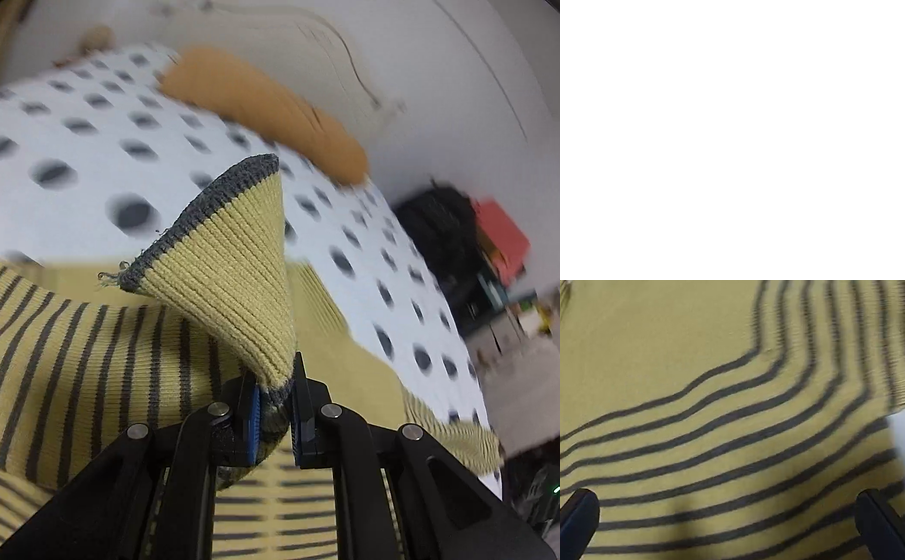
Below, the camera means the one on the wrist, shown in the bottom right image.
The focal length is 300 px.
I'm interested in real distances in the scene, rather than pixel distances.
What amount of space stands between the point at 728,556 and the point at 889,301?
0.620ft

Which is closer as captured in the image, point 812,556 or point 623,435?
point 812,556

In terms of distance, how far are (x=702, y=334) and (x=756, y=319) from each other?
0.137 ft

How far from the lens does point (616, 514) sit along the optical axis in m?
0.194

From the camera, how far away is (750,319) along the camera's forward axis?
0.204m

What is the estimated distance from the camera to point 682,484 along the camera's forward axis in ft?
0.617

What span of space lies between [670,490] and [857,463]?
0.114m

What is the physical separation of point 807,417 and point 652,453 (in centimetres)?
10.4

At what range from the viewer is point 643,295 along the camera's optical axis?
260 millimetres

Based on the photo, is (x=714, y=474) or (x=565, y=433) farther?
(x=565, y=433)

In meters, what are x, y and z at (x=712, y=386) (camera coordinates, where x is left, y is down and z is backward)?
(0.013, -0.022, -0.200)

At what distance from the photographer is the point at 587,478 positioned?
0.209m

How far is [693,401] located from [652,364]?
0.050m

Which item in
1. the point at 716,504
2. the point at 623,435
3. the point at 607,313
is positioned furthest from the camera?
the point at 607,313

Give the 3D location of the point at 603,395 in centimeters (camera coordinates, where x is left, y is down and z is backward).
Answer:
(10.4, -1.9, -23.1)

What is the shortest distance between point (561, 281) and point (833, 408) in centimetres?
35.1

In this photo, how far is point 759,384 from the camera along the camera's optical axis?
7.44 inches

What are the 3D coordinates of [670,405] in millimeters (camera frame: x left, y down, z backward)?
(43, -10, -206)

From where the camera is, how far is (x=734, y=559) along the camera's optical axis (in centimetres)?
16.2

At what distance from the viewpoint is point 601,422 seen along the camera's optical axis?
0.729 feet

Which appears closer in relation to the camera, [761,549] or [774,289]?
[761,549]

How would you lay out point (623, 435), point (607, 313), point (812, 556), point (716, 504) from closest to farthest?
1. point (812, 556)
2. point (716, 504)
3. point (623, 435)
4. point (607, 313)

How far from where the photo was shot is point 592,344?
261mm
